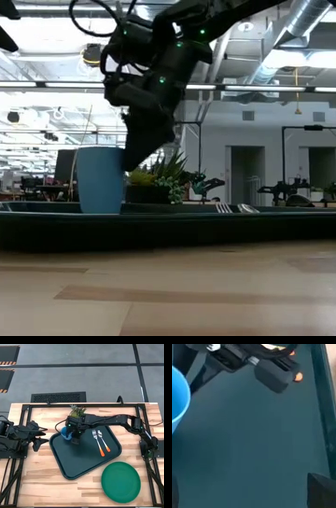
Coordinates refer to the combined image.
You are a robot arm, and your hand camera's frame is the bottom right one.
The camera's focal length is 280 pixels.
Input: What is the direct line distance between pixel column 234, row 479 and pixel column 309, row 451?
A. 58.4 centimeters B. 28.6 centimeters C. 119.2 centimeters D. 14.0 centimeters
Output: D.
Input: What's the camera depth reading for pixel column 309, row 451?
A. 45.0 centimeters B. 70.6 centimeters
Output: A.
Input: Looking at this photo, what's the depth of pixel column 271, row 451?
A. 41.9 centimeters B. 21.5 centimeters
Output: A.
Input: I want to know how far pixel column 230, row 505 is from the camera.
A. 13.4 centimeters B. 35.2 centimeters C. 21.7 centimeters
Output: B.
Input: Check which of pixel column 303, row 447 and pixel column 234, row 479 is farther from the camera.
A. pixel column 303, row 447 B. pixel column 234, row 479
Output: A.
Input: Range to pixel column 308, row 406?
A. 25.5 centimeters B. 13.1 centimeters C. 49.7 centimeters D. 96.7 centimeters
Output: C.
